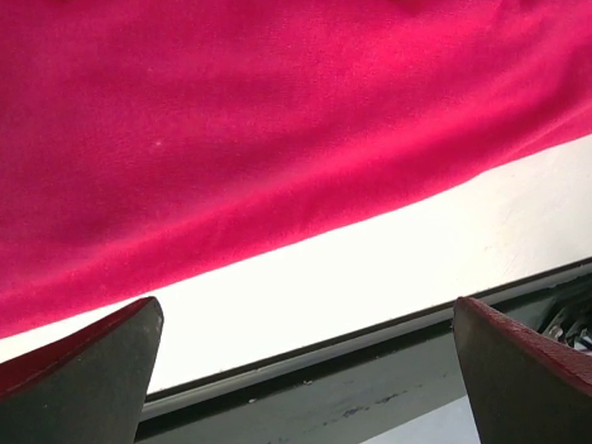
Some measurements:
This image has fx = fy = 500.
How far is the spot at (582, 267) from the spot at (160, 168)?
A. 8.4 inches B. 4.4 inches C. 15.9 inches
C
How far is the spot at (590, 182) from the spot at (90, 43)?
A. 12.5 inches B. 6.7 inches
A
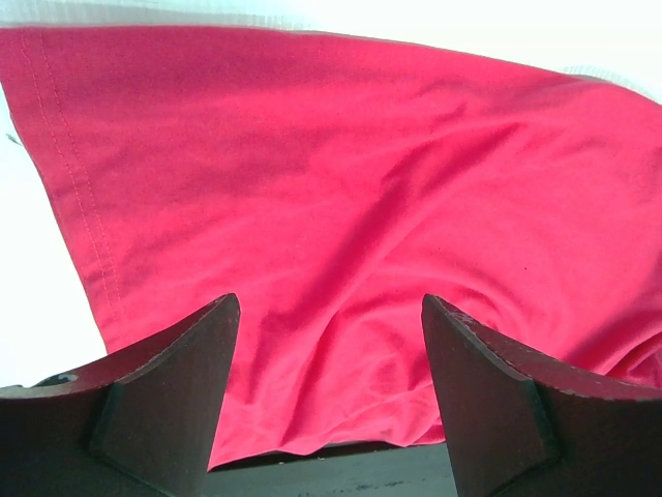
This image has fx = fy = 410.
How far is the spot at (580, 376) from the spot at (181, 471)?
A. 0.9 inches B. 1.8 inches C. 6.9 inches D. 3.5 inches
D
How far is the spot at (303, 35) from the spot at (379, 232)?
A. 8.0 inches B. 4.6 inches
B
